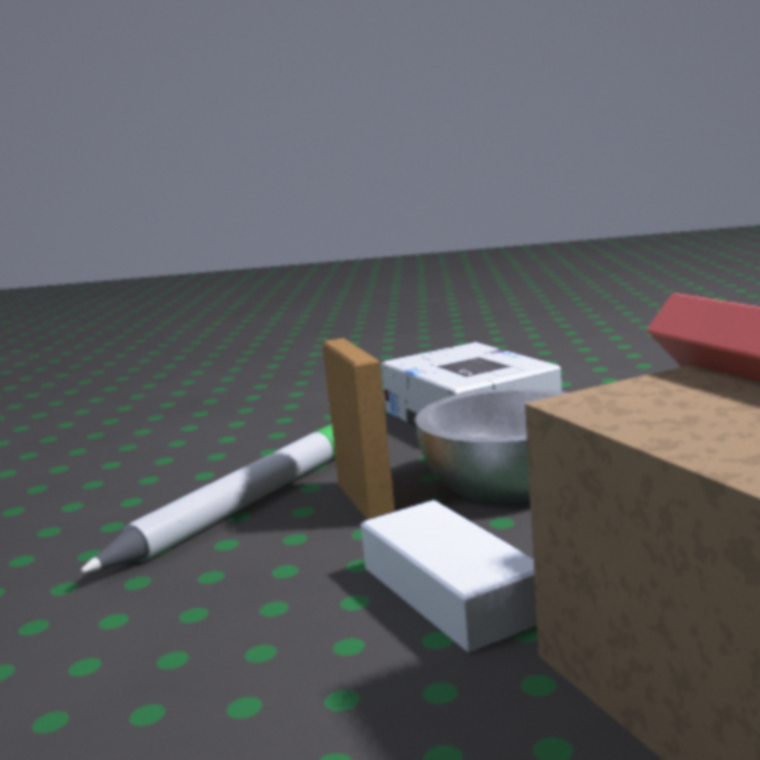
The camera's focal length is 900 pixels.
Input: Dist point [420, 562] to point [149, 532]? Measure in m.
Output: 0.09 m
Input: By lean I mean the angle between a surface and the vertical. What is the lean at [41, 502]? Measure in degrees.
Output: 90 degrees
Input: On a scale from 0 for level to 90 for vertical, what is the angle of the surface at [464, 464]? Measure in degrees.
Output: 81 degrees
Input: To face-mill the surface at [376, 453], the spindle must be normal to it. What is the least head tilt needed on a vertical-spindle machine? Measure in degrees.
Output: 90 degrees
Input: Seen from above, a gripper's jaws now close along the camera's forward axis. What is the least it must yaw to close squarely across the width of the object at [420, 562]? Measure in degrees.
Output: 63 degrees
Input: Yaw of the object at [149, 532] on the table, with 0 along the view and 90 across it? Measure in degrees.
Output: 36 degrees
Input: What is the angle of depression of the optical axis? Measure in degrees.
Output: 15 degrees
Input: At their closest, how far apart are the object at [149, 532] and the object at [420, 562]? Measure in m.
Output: 0.06 m
